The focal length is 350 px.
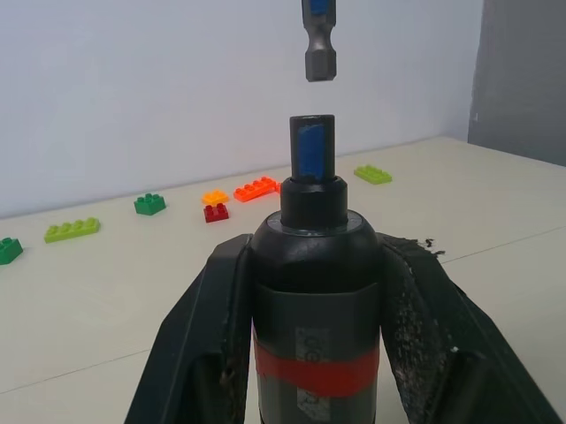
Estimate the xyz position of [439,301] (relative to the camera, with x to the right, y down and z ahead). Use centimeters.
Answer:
(2.9, 1.6, 6.4)

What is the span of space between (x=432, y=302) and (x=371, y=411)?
1.93 inches

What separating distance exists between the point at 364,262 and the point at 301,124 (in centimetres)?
3.5

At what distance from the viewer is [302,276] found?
7.8 centimetres

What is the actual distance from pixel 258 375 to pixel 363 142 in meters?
0.662

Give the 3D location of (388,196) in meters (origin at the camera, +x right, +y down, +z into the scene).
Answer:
(0.151, -0.025, 0.491)

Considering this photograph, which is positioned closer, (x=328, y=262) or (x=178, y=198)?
(x=328, y=262)

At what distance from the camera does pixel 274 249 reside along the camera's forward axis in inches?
3.21

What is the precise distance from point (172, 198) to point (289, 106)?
261 mm

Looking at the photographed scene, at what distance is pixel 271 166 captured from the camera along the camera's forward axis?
0.658 metres

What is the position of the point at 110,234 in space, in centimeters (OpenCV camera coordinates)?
(-22.7, 2.7, 46.4)

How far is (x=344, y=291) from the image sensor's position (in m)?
0.079

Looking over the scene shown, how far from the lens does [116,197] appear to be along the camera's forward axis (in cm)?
59.6

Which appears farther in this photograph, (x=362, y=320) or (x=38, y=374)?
(x=38, y=374)

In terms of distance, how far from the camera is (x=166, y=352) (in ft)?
0.204

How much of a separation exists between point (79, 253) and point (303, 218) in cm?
42.3

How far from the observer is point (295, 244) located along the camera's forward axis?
0.261 feet

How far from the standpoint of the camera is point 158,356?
62 millimetres

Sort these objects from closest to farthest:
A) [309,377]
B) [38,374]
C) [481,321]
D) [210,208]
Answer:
1. [481,321]
2. [309,377]
3. [38,374]
4. [210,208]

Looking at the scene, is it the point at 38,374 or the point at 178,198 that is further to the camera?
the point at 178,198

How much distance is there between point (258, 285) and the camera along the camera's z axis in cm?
8.5

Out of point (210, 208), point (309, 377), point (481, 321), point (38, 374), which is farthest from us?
point (210, 208)

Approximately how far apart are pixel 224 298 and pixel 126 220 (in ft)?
1.587
